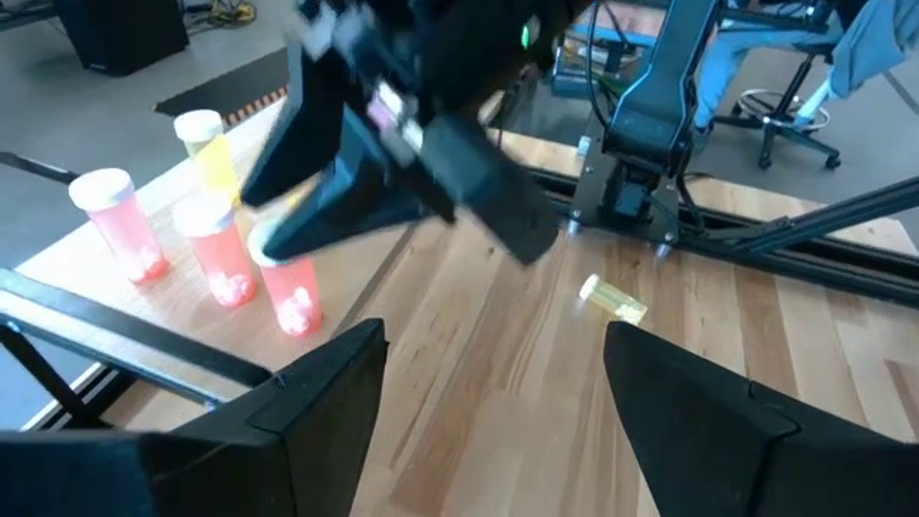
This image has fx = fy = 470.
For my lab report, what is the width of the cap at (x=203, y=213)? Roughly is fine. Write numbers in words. three centimetres
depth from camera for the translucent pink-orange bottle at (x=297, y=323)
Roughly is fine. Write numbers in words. twenty-five centimetres
